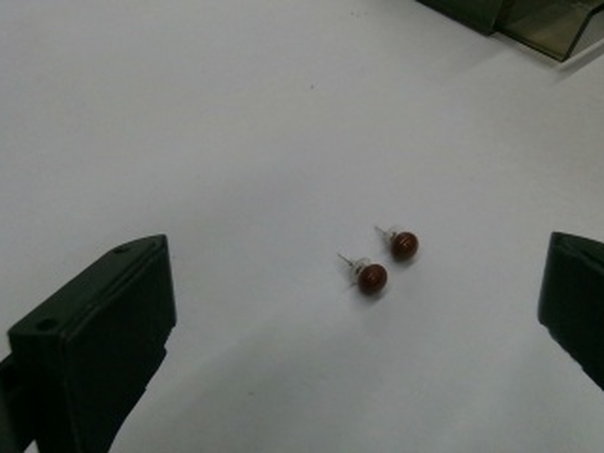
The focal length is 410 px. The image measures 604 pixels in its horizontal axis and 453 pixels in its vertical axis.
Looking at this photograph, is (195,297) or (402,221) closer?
(195,297)

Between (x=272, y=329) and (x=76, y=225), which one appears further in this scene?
(x=76, y=225)

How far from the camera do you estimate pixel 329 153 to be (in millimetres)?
192

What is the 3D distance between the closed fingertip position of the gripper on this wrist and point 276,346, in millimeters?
44

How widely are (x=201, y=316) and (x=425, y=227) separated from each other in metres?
0.094

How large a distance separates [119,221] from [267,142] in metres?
0.074

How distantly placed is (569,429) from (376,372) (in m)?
0.060

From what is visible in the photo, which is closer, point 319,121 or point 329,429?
point 329,429

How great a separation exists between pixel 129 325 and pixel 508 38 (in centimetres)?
29.9

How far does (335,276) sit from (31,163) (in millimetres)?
141

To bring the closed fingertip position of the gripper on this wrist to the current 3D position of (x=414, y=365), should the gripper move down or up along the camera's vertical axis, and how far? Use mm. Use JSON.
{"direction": "down", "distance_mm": 38}

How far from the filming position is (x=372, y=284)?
14.3 cm

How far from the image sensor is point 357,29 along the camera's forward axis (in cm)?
26.9

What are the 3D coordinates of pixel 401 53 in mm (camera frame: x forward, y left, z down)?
(251, -61, -107)

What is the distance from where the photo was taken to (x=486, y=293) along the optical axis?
5.89 inches

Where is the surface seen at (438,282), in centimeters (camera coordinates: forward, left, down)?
(15.2, -5.1, 2.1)

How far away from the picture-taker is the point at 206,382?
0.127 metres

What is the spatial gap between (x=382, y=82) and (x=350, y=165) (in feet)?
0.241

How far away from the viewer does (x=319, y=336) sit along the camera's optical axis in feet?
0.449

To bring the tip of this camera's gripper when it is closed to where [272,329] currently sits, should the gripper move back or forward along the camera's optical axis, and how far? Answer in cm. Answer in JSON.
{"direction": "forward", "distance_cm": 2.5}

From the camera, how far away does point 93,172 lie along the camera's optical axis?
17.9cm

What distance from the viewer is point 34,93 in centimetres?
21.1

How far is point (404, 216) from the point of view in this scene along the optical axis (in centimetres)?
17.1

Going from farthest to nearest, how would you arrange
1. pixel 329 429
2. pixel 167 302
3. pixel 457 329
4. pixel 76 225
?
pixel 76 225 → pixel 457 329 → pixel 329 429 → pixel 167 302

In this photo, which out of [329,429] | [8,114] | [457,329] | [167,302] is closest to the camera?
[167,302]

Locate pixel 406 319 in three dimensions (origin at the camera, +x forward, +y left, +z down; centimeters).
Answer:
(14.2, -3.7, 3.3)

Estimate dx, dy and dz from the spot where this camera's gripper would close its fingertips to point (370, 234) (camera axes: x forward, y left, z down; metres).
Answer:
(0.051, -0.015, -0.004)
